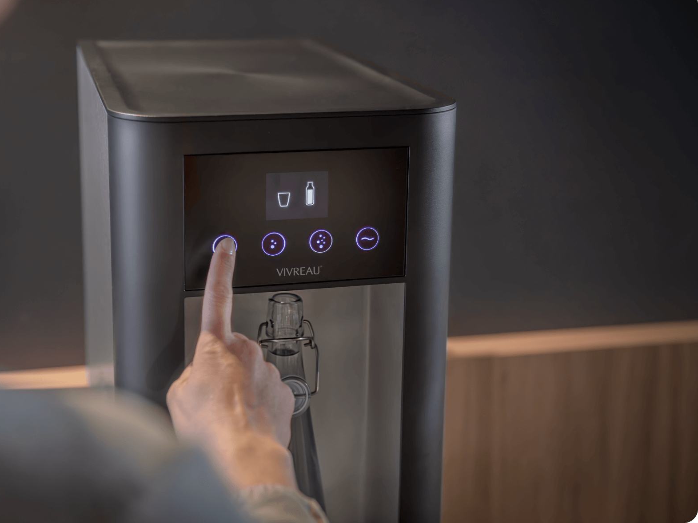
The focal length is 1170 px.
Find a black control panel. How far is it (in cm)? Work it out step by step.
Pixel: (297, 215)
Edges: (185, 218), (404, 211)
Size in pixels = √((404 − 185)² + (218 − 211)²) = 219 px
Physical size ≈ 17.5 cm
Depth = focal length × physical size / size in pixels = 1170 × 17.5 / 219 = 93.5 cm
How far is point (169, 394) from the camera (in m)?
0.92
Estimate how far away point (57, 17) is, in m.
1.31
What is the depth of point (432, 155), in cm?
94.4
